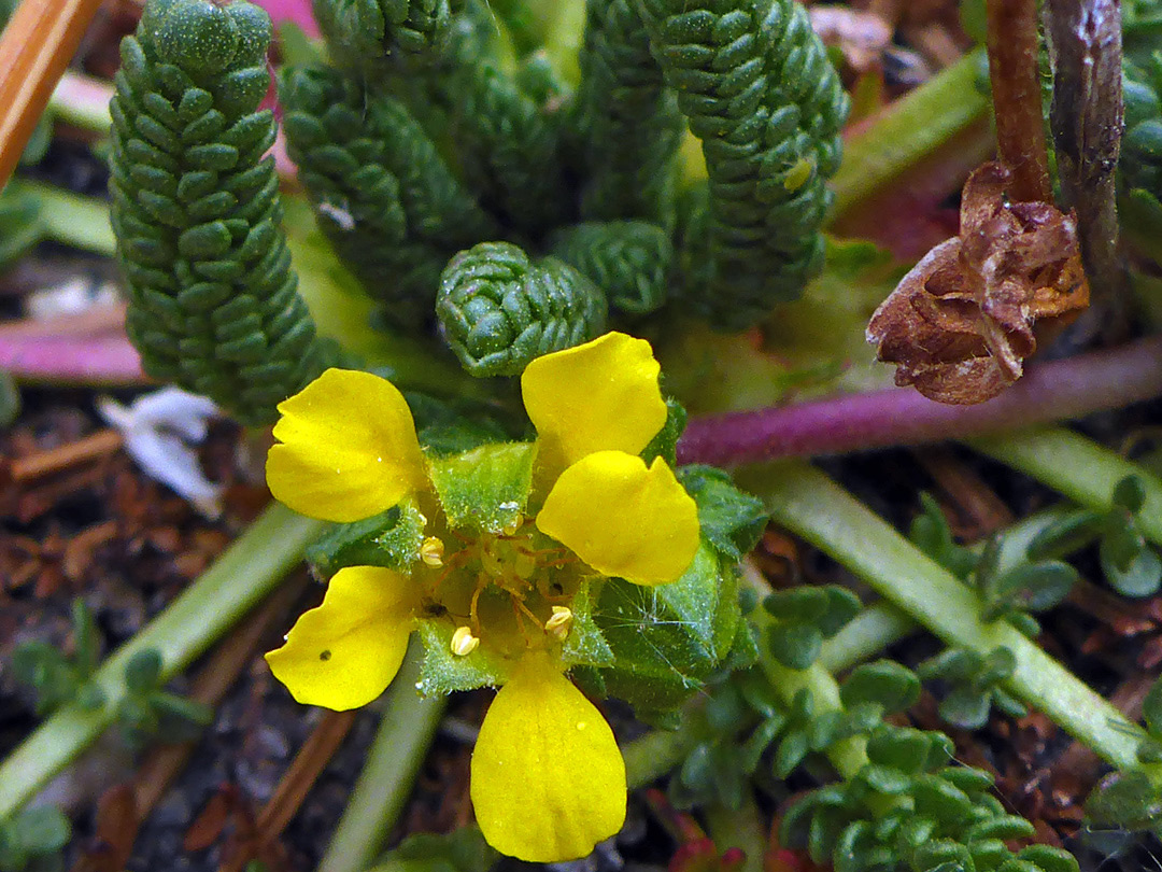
What's the depth to the yellow flower near column 522, row 565? I need it in centimetres.
=> Approx. 3.9 cm.
Say whether the coiled green leaf near column 379, row 190 is located less than 3 cm from the camera that shot this.
=> No.
What's the depth of the yellow petal near column 547, row 769 in this frame? I need it in centimetres.
=> Approx. 3.6 cm.
What's the depth to the green foliage cluster near column 88, row 694? I need it in centimetres.
=> Approx. 4.8 cm.
